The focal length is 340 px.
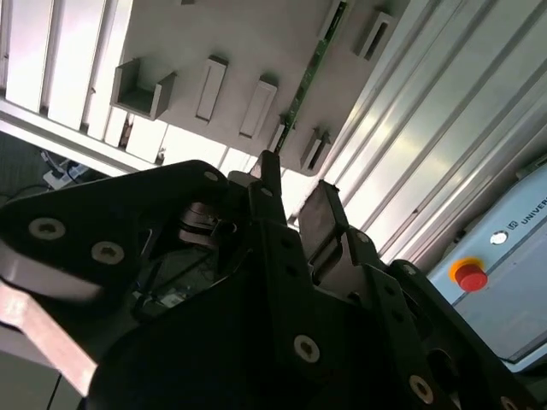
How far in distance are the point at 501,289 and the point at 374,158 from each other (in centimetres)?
22.6

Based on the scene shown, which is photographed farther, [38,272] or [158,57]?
[158,57]

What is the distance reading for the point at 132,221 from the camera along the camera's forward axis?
7.8cm

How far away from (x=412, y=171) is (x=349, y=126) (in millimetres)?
85

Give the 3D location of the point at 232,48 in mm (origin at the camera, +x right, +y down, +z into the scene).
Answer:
(-34, -132, 288)

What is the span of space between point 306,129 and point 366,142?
2.52 inches

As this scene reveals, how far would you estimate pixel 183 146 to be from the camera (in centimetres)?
34.6

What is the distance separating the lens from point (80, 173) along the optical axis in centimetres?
126.6

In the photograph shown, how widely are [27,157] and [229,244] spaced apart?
1.486 metres

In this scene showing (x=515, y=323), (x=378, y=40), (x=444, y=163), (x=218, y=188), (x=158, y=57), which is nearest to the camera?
(x=218, y=188)

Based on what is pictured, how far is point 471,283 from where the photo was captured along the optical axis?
0.353 m

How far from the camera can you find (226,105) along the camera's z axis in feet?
1.028

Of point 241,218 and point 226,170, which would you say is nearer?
point 241,218

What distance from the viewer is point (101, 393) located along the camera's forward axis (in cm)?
5.0

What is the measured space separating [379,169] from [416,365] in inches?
11.89

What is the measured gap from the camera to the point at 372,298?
0.287 feet

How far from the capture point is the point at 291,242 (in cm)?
9.1

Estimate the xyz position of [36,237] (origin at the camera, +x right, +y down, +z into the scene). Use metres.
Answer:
(-0.045, 0.007, 0.063)

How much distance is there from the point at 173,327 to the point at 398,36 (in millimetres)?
306

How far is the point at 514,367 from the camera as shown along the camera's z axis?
0.473m

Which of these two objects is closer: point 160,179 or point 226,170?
point 160,179

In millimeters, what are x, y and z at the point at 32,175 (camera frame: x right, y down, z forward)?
(-938, -108, 1306)

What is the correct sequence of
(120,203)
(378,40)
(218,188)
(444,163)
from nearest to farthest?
(120,203)
(218,188)
(378,40)
(444,163)
